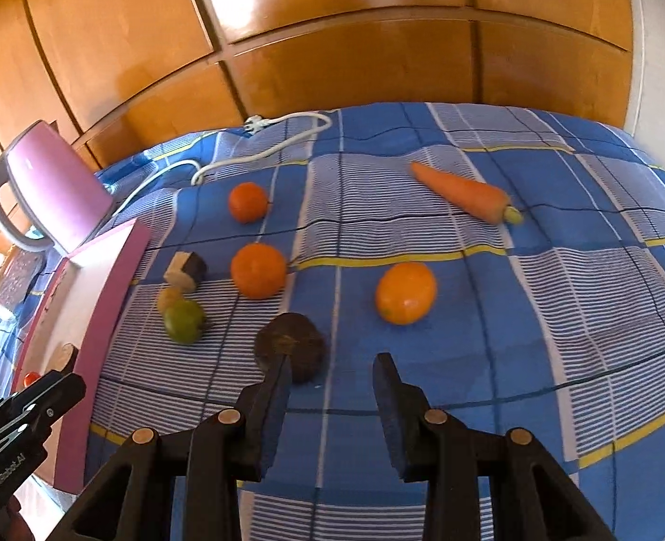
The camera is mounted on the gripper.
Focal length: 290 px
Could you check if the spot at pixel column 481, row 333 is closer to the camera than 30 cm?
Yes.
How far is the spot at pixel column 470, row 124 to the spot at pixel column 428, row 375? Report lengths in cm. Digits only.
33.3
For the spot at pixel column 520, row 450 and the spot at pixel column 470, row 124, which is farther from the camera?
spot at pixel column 470, row 124
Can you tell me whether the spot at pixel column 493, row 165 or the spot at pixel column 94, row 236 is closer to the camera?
spot at pixel column 493, row 165
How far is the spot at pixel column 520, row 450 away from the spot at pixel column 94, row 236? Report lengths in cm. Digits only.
54.8
